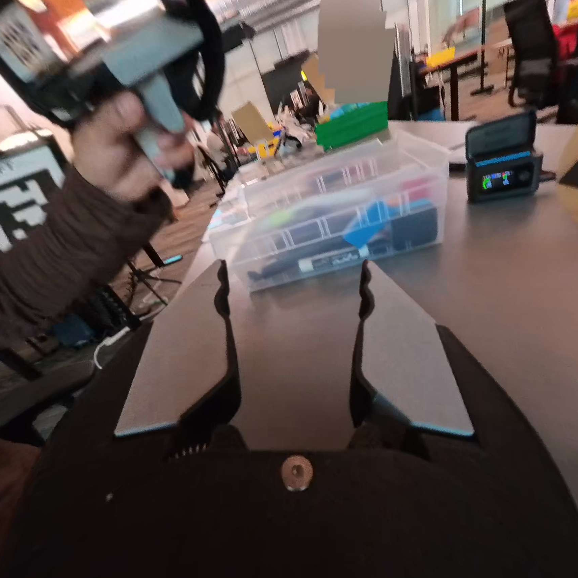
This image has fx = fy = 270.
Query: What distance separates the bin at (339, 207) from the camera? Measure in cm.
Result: Estimated at 30.5 cm.
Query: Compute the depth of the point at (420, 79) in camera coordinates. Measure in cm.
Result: That's 356.7 cm.
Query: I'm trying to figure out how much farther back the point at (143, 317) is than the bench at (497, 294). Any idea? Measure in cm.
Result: Looks like 197.3 cm.
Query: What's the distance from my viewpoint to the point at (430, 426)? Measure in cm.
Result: Depth: 6.1 cm.
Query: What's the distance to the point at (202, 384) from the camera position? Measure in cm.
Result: Close to 7.1 cm.
